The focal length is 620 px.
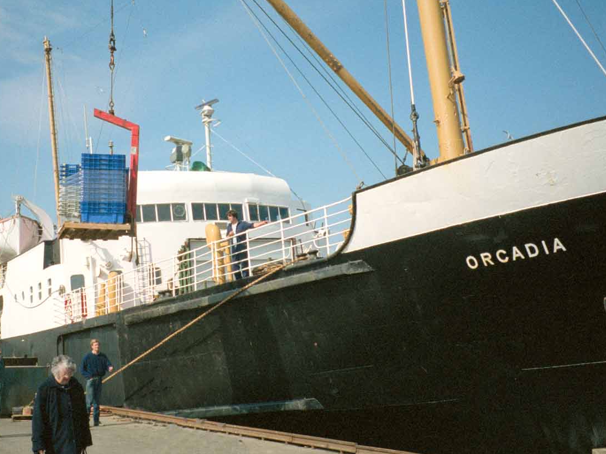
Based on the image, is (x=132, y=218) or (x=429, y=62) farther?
(x=132, y=218)

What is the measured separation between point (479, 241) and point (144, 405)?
721 cm

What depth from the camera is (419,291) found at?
7.31 m

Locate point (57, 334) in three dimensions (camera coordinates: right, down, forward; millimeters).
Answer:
(-5905, 2592, 14454)

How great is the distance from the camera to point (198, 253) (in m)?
12.5

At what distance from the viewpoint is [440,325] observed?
7.21 metres

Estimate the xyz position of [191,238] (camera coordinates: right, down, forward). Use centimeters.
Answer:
(-232, 25, 1266)

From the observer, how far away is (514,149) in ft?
22.2

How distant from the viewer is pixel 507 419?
275 inches

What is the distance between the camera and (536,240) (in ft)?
21.9

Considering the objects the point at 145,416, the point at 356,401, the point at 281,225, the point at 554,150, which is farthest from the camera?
the point at 281,225

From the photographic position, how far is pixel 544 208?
21.7 feet

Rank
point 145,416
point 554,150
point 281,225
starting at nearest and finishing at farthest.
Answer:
point 554,150 < point 145,416 < point 281,225

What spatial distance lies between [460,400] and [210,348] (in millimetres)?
4075

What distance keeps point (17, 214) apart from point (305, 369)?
19172mm

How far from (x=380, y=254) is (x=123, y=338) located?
20.4 ft

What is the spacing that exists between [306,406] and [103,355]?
4.01 meters

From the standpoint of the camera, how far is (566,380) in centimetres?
667

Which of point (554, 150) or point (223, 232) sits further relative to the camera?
point (223, 232)

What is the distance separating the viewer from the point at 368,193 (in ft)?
25.9

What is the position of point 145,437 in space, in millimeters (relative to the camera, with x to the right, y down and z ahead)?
(-2258, 3027, 8697)

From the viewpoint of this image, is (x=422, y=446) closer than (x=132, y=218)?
Yes

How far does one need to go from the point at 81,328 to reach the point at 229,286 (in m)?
5.51
